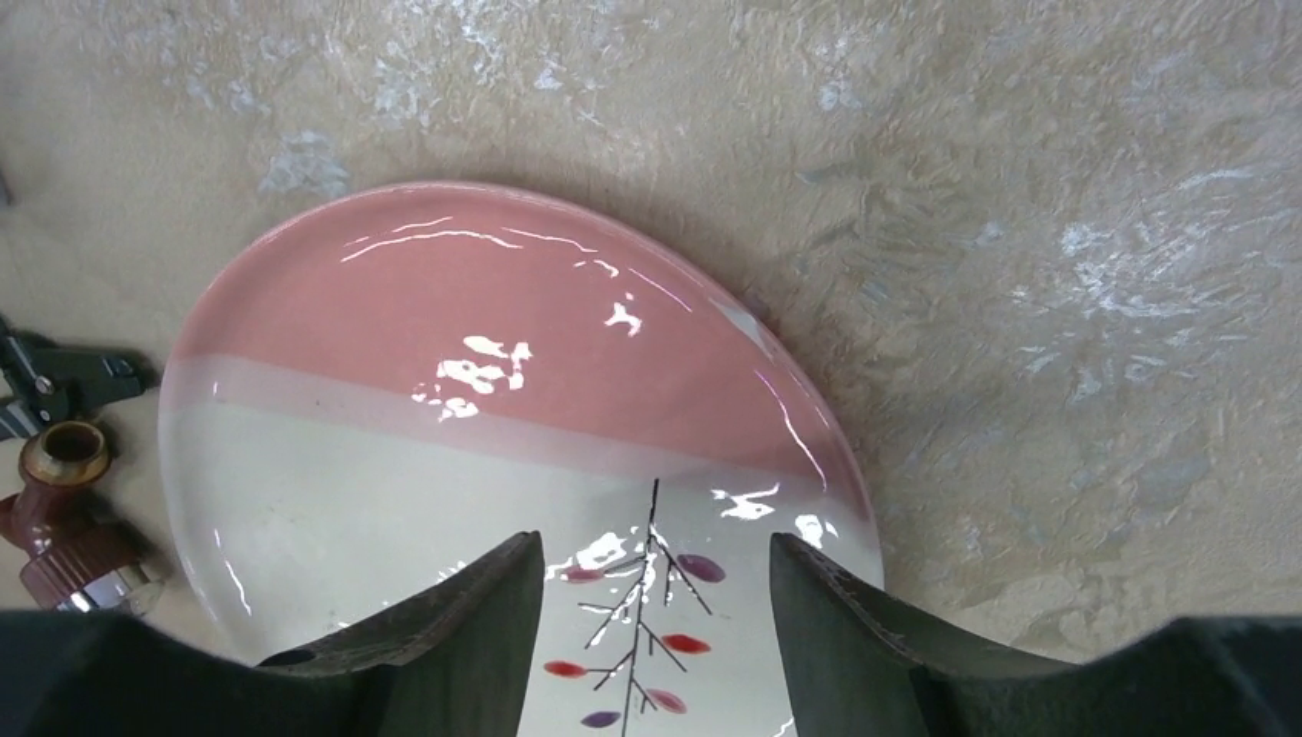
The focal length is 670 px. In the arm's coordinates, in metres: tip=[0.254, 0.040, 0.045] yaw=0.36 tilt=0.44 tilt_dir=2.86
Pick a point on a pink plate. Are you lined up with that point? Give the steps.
Pink plate: at (458, 361)
Where the gripper would land: (686, 478)
Error right in the picture: about -0.061 m
Error up in the picture: about 0.023 m
Picture right, in the arm's axes = (cos(yaw), sin(yaw)) = (cos(0.36), sin(0.36)) = (0.936, 0.352)
Picture up, in the arm's axes = (-sin(yaw), cos(yaw)) = (-0.352, 0.936)
Move = error right * picture right + error up * picture up = -0.061 * (0.936, 0.352) + 0.023 * (-0.352, 0.936) = (-0.065, 0.000) m
Target = tip + move = (0.254, 0.040) + (-0.065, 0.000) = (0.189, 0.040) m
Length of the move = sqrt((-0.065)^2 + 0.000^2) = 0.065 m
Lined up (within 0.02 m)? 0.065 >= 0.02, so no
